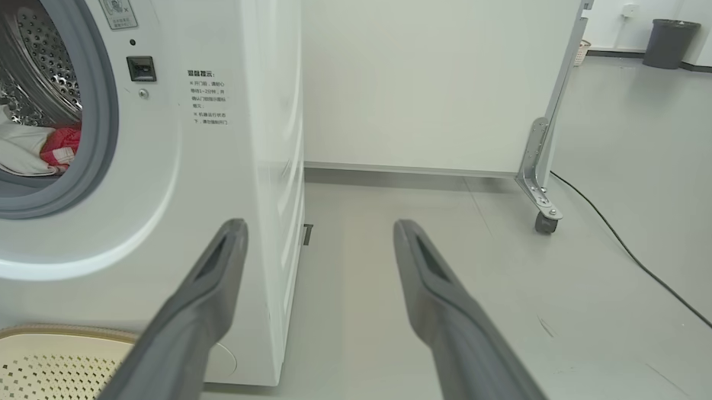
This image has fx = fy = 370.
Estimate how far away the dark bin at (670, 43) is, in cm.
265.8
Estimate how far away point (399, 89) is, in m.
0.859
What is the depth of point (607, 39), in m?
2.862
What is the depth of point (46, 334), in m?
0.474
